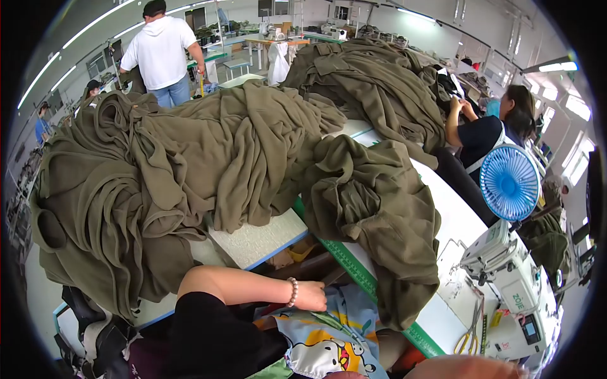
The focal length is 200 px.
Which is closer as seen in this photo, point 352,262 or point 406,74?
point 352,262

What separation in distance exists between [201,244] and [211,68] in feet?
8.240

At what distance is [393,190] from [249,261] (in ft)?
1.155

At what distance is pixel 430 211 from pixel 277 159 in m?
0.409

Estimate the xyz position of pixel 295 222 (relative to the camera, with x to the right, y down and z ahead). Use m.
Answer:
(-0.021, 0.068, 0.463)

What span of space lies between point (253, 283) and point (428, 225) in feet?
1.375

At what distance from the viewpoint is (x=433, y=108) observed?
0.673 meters

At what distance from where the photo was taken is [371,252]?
0.343 m

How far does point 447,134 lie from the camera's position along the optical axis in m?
0.725

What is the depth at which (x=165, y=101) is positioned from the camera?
1270 millimetres

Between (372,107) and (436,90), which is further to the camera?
(436,90)

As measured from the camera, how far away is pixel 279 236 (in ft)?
1.450

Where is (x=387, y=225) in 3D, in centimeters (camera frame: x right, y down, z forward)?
(14.6, 5.6, 32.2)

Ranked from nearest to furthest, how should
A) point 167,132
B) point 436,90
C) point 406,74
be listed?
point 167,132 → point 406,74 → point 436,90

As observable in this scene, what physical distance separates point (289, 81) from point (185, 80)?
109.1cm

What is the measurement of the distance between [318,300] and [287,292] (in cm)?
7.9

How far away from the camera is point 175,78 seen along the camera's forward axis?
1113 mm

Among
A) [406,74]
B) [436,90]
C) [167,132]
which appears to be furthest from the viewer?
[436,90]

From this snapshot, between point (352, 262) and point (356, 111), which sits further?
point (356, 111)

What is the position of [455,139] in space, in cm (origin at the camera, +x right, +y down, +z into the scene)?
(71.5, -25.7, 69.6)

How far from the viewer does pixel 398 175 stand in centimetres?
47.7

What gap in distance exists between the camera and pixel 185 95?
1.343 metres

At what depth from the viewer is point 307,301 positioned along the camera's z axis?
365 millimetres
